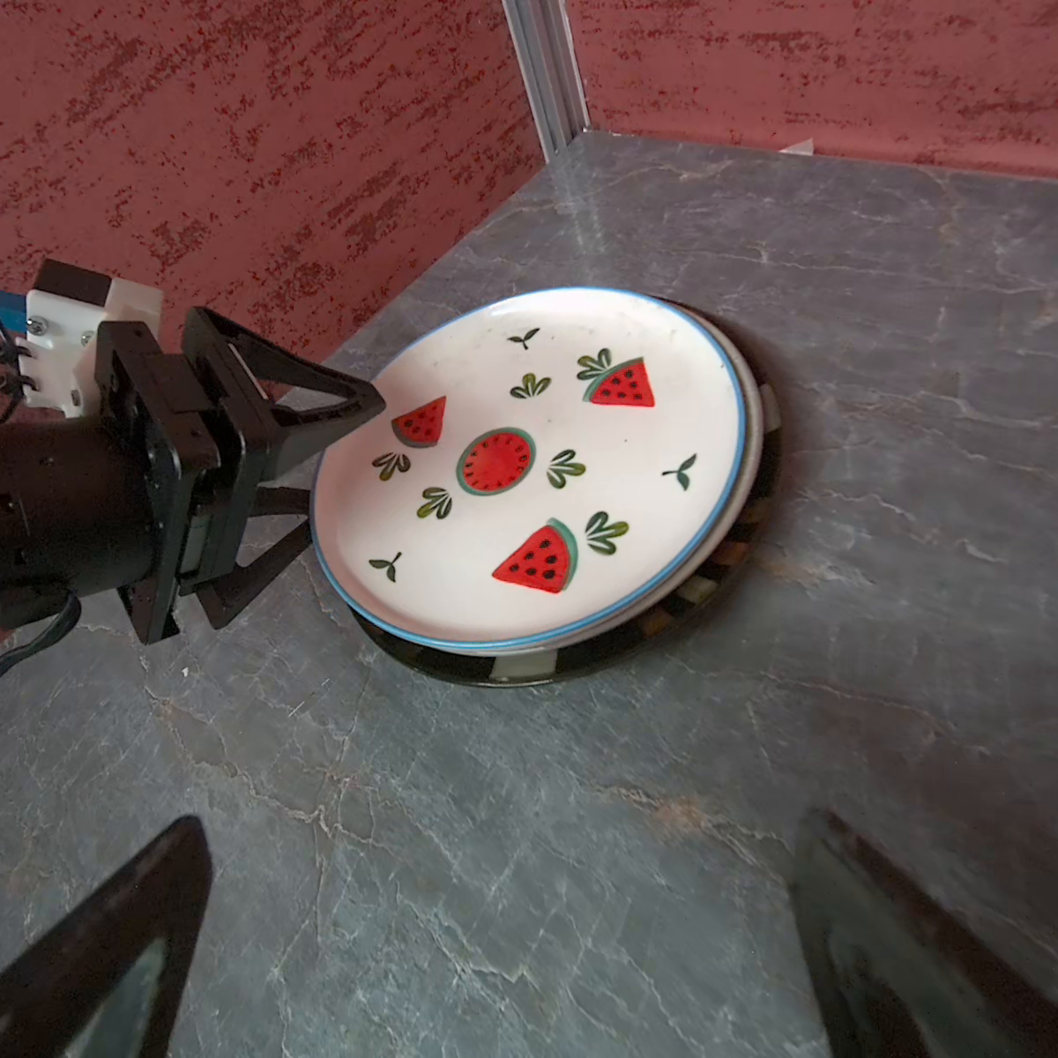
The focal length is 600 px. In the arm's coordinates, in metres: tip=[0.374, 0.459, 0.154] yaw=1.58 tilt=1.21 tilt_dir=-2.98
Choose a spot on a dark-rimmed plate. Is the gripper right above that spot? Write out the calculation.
Dark-rimmed plate: at (506, 666)
Going straight down, the gripper lands at: (643, 959)
Offset right in the picture ≈ -0.032 m
Offset up in the picture ≈ 0.086 m
Picture right, in the arm's axes = (cos(yaw), sin(yaw)) = (cos(1.58), sin(1.58)) = (-0.009, 1.000)
Picture up, in the arm's axes = (-sin(yaw), cos(yaw)) = (-1.000, -0.009)
Move = offset right × picture right + offset up × picture up = -0.032 × (-0.009, 1.000) + 0.086 × (-1.000, -0.009) = (-0.086, -0.033) m
Target = tip + move = (0.374, 0.459) + (-0.086, -0.033) = (0.288, 0.426) m
Length of the move = √((-0.086)² + (-0.033)²) = 0.092 m
Lined up (within 0.02 m)? 0.092 ≥ 0.02, so no
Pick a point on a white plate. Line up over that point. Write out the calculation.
White plate: at (752, 449)
Going straight down, the gripper lands at: (643, 959)
Offset right in the picture ≈ 0.077 m
Offset up in the picture ≈ 0.149 m
Picture right, in the arm's axes = (cos(yaw), sin(yaw)) = (cos(1.58), sin(1.58)) = (-0.009, 1.000)
Picture up, in the arm's axes = (-sin(yaw), cos(yaw)) = (-1.000, -0.009)
Move = offset right × picture right + offset up × picture up = 0.077 × (-0.009, 1.000) + 0.149 × (-1.000, -0.009) = (-0.150, 0.076) m
Target = tip + move = (0.374, 0.459) + (-0.150, 0.076) = (0.224, 0.535) m
Length of the move = √((-0.150)² + 0.076²) = 0.168 m
Already lined up (within 0.02 m)? 0.168 ≥ 0.02, so no
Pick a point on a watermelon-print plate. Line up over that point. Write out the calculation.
Watermelon-print plate: at (525, 467)
Going straight down, the gripper lands at: (643, 959)
Offset right in the picture ≈ -0.018 m
Offset up in the picture ≈ 0.180 m
Picture right, in the arm's axes = (cos(yaw), sin(yaw)) = (cos(1.58), sin(1.58)) = (-0.009, 1.000)
Picture up, in the arm's axes = (-sin(yaw), cos(yaw)) = (-1.000, -0.009)
Move = offset right × picture right + offset up × picture up = -0.018 × (-0.009, 1.000) + 0.180 × (-1.000, -0.009) = (-0.180, -0.020) m
Target = tip + move = (0.374, 0.459) + (-0.180, -0.020) = (0.194, 0.439) m
Length of the move = √((-0.180)² + (-0.020)²) = 0.181 m
Already lined up (within 0.02 m)? 0.181 ≥ 0.02, so no
